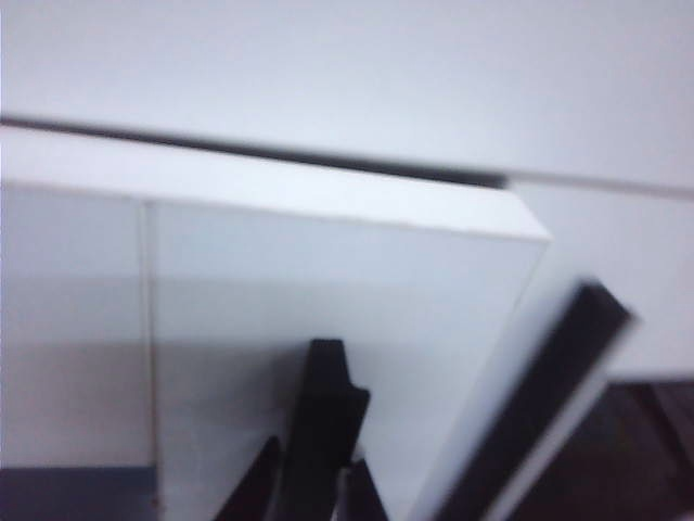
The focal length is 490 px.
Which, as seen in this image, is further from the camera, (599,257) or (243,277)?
(599,257)

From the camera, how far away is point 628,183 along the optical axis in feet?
0.43

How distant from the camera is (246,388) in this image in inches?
3.88

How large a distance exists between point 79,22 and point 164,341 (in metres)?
0.05

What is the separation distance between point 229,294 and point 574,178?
91 millimetres

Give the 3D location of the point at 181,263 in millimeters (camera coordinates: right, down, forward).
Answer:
(-27, 0, 78)

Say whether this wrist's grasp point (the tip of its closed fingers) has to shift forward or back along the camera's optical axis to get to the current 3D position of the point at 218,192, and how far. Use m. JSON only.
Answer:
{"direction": "back", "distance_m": 0.020}

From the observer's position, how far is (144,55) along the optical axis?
0.275 feet

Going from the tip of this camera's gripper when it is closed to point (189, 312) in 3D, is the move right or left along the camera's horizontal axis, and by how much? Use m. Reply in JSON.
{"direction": "left", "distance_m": 0.019}

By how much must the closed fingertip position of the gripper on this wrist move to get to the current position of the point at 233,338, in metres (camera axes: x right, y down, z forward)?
(-0.013, -0.024, -0.005)

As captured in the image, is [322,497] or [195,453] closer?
[322,497]

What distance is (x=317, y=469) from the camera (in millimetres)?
86

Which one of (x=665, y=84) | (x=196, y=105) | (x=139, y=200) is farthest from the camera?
(x=665, y=84)

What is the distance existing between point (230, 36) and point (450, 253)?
5.3 centimetres

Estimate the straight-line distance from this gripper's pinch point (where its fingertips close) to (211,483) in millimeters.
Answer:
34

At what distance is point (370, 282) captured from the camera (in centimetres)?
8.6

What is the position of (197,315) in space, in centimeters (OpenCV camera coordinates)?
(-2.7, 0.9, 8.5)

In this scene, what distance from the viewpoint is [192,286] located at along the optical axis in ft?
0.27

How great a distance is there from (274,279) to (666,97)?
0.328 feet

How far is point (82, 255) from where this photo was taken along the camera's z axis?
2.93 inches

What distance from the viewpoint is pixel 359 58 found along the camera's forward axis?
0.301 ft

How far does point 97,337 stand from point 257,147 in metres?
0.05

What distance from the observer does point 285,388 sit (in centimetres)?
10.1

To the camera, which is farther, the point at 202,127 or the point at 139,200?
the point at 202,127

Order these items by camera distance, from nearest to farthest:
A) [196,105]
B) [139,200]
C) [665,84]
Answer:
1. [139,200]
2. [196,105]
3. [665,84]

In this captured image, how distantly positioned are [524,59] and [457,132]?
1.9 cm

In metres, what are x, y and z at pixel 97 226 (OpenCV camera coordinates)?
(-0.038, -0.005, 0.072)
